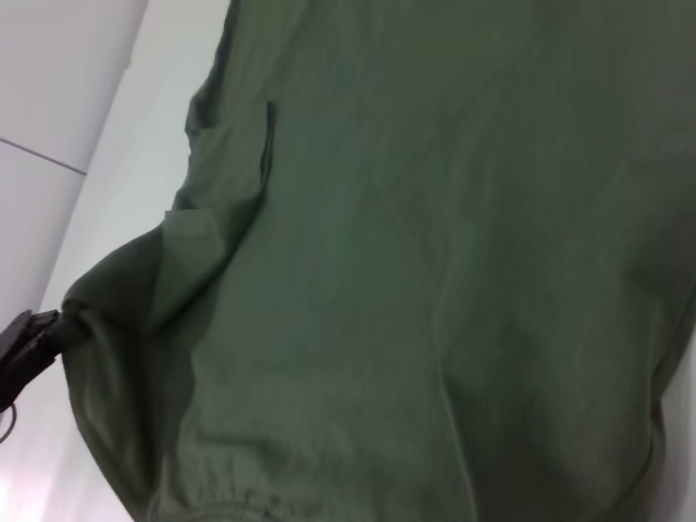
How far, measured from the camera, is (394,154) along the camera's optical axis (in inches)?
14.17

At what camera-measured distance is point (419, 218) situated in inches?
12.87

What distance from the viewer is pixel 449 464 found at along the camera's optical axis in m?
0.266

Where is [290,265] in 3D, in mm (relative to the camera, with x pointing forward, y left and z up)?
(408, 39, -1)

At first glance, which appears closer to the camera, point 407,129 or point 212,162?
point 407,129

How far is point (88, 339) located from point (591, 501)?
1.173 feet

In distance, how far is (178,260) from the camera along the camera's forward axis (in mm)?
501

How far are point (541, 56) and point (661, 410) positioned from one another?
16.2cm

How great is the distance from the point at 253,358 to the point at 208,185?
18.0 centimetres

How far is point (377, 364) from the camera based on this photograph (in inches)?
12.45

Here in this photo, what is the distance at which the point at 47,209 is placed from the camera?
0.877 m

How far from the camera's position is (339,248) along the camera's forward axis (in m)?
0.373

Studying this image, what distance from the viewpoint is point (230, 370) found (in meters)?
0.421

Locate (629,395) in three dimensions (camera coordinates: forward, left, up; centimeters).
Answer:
(22.2, -9.2, -4.4)

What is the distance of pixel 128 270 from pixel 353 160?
0.681ft

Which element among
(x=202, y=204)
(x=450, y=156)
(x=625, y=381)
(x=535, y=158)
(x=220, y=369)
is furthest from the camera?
(x=202, y=204)

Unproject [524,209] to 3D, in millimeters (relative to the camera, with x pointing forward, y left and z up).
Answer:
(276, -71, 23)

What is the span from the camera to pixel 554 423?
235 mm

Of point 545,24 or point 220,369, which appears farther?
point 220,369

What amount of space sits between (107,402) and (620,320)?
345 mm

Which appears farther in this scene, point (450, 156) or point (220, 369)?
point (220, 369)

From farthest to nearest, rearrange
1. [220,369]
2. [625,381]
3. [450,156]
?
1. [220,369]
2. [450,156]
3. [625,381]

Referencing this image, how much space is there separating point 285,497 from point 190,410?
131mm
